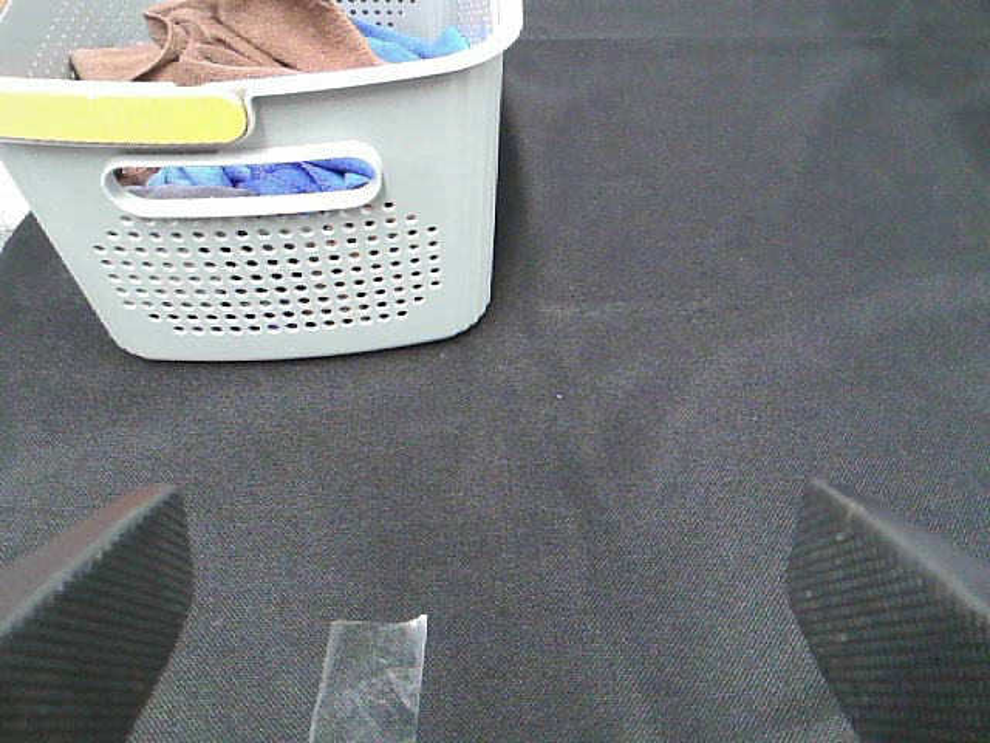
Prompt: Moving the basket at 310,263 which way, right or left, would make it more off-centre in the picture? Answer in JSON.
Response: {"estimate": "left"}

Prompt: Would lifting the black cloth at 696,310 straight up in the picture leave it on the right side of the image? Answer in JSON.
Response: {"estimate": "yes"}

